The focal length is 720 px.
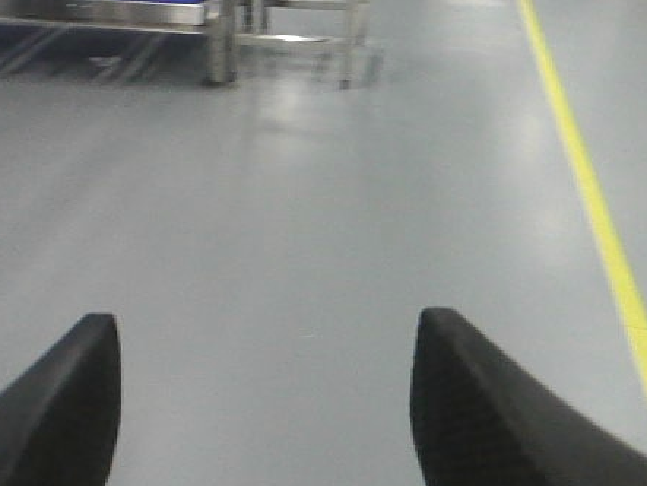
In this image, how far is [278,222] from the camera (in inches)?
79.74

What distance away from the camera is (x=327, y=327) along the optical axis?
5.454 ft

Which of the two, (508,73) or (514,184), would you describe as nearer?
(514,184)

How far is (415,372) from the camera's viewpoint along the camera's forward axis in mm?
124

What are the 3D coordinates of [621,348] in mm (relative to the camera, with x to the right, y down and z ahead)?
(644, 225, 1662)

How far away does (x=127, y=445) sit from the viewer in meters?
1.35

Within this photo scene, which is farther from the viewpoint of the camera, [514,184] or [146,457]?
[514,184]

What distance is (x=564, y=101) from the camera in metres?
2.84

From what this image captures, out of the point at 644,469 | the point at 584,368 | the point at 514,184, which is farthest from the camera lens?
the point at 514,184

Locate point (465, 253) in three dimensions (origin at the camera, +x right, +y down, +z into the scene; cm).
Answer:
(36.9, 2.5, 193.9)

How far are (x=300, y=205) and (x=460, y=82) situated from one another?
48.19 inches

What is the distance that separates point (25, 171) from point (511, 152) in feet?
5.22

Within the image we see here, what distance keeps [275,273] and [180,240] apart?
29.8 cm

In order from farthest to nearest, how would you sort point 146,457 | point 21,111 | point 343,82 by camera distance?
point 343,82
point 21,111
point 146,457

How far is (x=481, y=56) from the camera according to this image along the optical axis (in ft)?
10.74

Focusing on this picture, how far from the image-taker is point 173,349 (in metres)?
1.57

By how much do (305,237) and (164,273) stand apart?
0.40 metres

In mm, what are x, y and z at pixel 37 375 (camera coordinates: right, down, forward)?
(-37, 17, 93)

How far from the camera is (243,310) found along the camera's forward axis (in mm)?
1697

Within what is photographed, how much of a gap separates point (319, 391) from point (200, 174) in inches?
38.75

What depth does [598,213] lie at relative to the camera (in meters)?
2.14

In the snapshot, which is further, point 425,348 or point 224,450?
point 224,450

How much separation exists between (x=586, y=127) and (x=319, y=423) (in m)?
1.72
